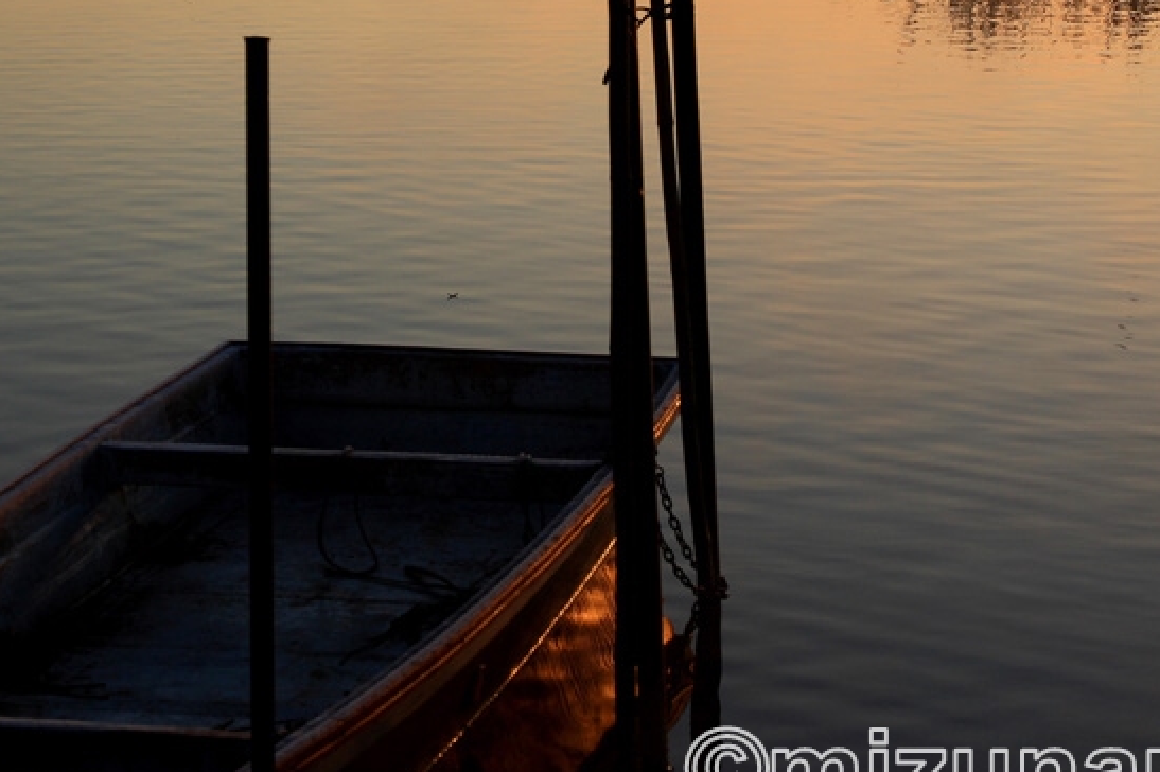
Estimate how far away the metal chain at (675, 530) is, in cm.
567.6
